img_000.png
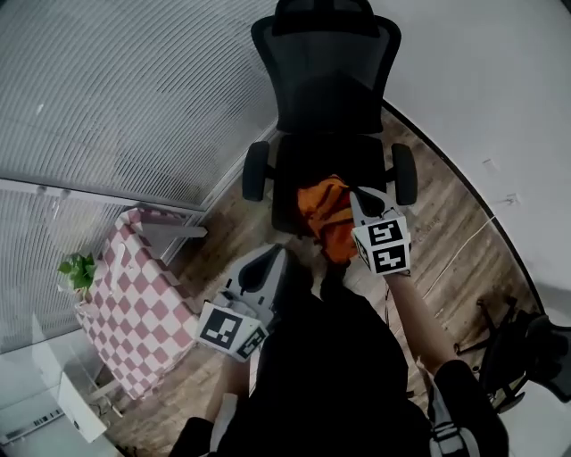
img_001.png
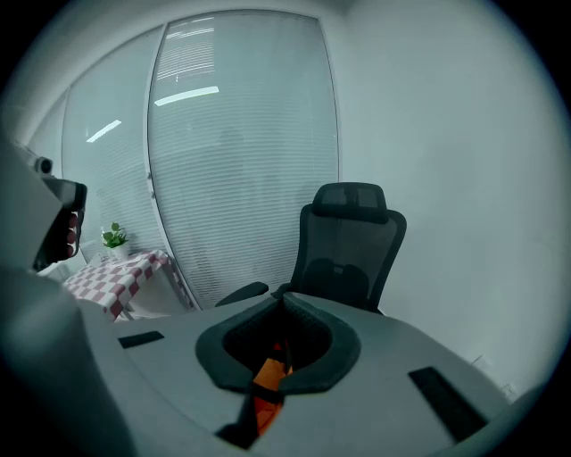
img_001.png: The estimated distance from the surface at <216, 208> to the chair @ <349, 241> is 70.1 centimeters.
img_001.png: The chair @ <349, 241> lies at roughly 59.3 centimeters from the camera.
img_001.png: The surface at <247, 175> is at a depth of 67.6 centimeters.
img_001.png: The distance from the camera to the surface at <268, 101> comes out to 56.5 centimeters.
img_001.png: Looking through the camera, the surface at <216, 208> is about 68.6 centimeters away.
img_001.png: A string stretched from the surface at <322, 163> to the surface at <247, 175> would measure 44.4 centimeters.
